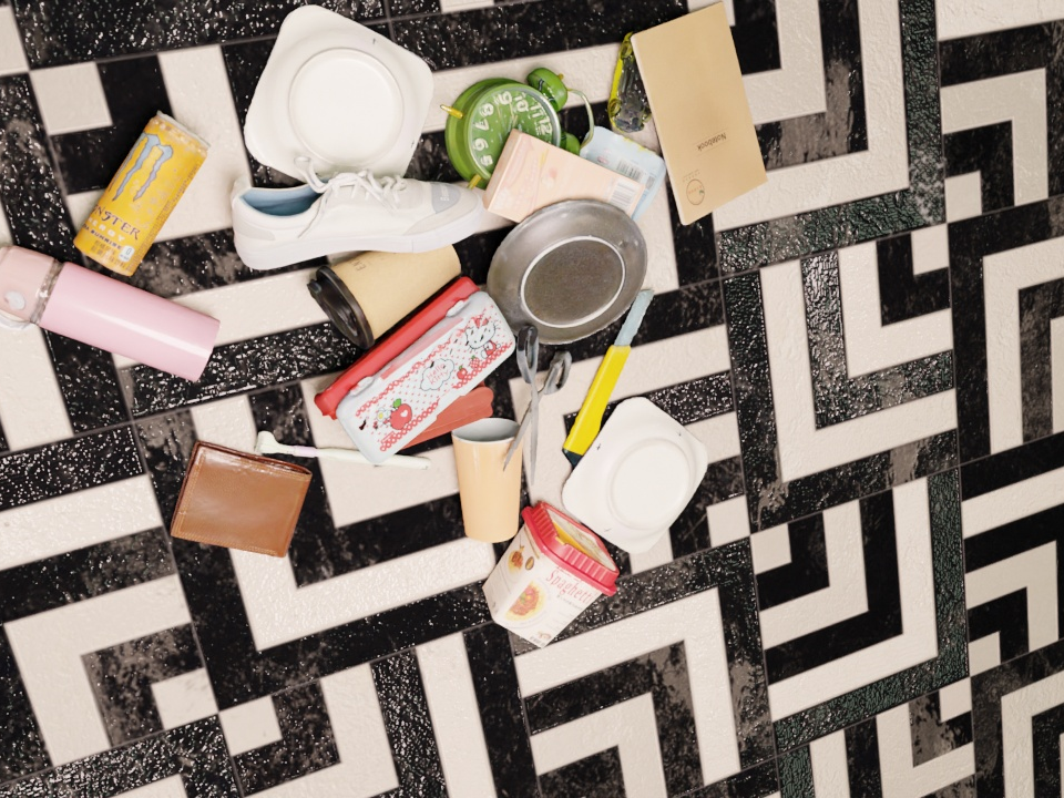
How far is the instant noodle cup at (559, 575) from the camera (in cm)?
114.6
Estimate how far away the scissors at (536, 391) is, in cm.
109.3
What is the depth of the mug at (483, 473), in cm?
111.4
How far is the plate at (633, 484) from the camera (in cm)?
119.6
